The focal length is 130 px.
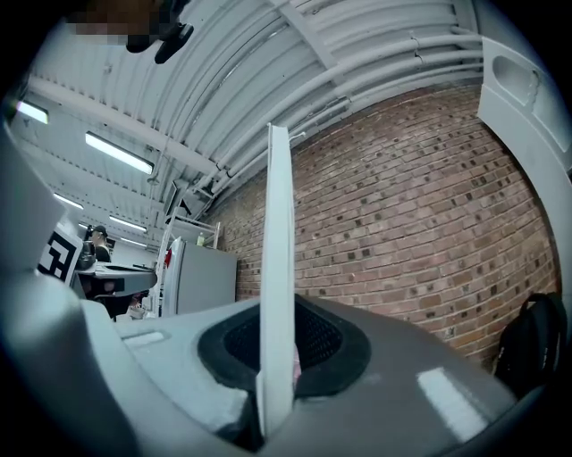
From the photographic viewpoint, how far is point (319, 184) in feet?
3.188

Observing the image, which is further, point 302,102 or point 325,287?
point 302,102

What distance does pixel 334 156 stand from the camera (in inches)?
37.70

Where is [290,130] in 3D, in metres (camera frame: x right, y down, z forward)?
(0.052, -0.940, 1.147)

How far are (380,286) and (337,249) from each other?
11.83 inches

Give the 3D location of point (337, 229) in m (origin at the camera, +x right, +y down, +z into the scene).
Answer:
(0.311, 0.012, 0.784)

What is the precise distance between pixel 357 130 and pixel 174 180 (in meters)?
2.649

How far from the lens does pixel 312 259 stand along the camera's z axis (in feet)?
2.726

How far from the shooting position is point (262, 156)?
1371 millimetres

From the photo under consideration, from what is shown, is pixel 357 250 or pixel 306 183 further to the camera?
pixel 306 183

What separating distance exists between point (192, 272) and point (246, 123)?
1687mm

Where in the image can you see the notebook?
[277, 267]

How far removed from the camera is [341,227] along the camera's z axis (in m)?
0.772

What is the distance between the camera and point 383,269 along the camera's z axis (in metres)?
0.562

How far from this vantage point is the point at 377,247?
0.611 meters

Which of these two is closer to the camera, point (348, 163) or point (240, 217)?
point (348, 163)

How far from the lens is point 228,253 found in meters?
1.181

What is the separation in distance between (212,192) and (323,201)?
172.1cm
